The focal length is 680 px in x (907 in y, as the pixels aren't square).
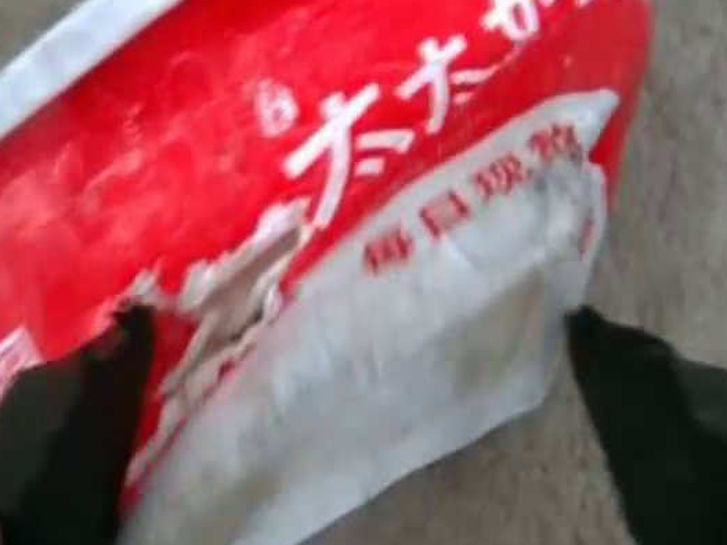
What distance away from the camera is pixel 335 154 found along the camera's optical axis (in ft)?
0.399

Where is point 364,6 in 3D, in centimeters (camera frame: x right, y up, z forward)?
(0.0, 3.5, 12.2)

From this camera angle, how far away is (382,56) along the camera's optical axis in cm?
12.1

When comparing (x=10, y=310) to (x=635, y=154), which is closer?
(x=10, y=310)

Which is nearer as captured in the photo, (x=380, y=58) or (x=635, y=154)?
(x=380, y=58)

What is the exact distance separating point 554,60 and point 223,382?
0.072 m

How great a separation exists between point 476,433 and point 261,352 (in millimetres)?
48

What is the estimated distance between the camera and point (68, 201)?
0.121 metres

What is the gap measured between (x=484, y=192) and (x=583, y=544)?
0.211ft

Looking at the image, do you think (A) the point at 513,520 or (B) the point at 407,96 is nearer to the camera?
(B) the point at 407,96

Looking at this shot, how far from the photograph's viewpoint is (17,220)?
0.394 ft

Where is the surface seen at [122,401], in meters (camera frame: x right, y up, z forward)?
(-0.040, -0.016, 0.107)

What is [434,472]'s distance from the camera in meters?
0.143

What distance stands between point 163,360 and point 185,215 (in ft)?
0.067

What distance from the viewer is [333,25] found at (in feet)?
0.401

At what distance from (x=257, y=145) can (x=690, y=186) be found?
9.1 cm

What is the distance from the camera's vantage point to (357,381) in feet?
0.381

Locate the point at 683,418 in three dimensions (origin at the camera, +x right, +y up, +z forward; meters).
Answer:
(0.045, -0.016, 0.097)

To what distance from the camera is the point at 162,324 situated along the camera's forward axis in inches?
4.75

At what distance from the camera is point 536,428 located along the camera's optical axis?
0.144m

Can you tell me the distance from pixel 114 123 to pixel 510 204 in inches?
2.82
